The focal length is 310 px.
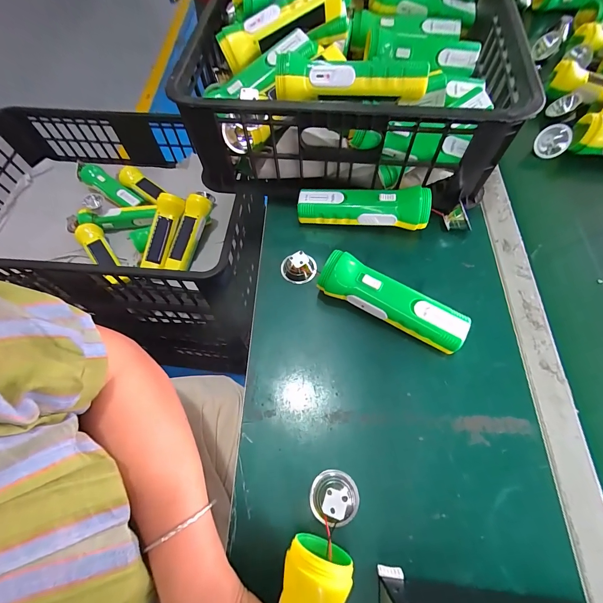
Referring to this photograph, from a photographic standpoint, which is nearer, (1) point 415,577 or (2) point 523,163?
(1) point 415,577

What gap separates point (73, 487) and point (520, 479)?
0.360m

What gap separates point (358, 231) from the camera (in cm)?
42.2

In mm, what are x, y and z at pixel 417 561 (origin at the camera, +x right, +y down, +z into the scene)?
(97, 218, 262)

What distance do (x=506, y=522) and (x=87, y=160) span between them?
105.4 cm

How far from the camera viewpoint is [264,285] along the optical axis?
0.401m

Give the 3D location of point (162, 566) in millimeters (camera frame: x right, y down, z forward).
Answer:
(-100, 191, 225)

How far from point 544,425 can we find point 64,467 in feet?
1.309

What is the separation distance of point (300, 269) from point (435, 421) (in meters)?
0.218

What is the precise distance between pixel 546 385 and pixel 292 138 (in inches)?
15.42

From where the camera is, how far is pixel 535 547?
266mm

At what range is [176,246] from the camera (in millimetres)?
649

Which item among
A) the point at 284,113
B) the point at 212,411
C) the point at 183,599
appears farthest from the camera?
the point at 212,411

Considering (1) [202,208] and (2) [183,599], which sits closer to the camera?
(2) [183,599]

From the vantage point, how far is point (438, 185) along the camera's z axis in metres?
0.443

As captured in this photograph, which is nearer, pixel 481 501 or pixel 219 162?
pixel 481 501

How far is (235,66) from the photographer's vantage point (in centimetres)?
43.8

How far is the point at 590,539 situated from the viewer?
0.268 meters

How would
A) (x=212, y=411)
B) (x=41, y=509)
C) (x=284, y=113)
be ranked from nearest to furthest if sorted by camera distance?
(x=41, y=509) < (x=284, y=113) < (x=212, y=411)

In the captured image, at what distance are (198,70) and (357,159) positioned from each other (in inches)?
9.59

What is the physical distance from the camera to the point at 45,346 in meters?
0.203

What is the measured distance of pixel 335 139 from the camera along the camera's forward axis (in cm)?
36.9

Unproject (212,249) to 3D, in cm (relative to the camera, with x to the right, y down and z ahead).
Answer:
(-19.2, -11.3, 67.2)
